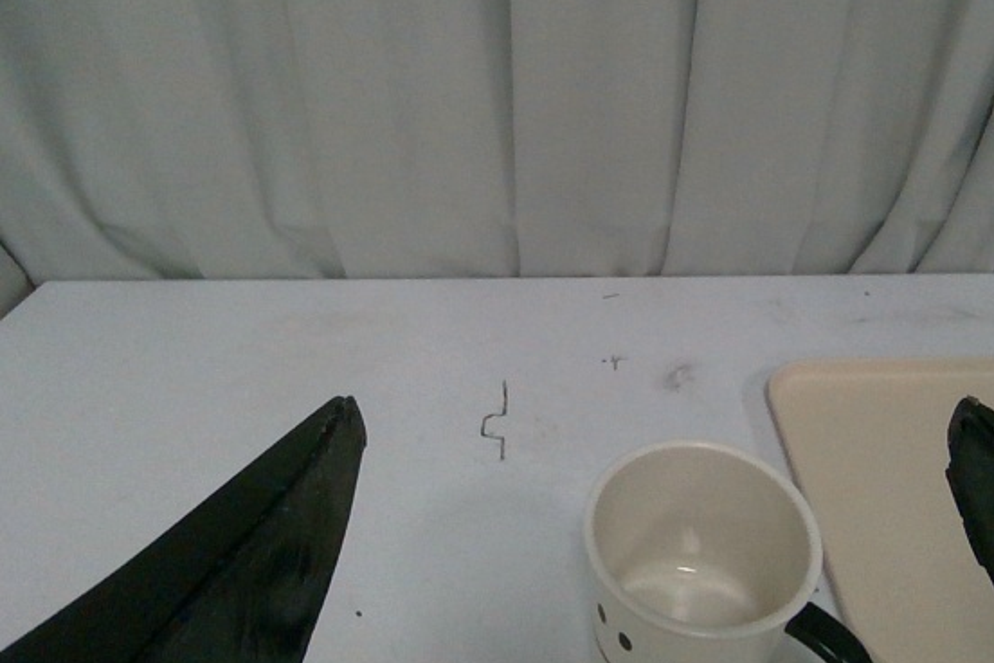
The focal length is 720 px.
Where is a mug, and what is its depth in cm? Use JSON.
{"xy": [703, 539], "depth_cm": 36.5}
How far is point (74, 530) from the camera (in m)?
0.386
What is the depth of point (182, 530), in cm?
7.2
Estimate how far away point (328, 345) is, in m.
0.528
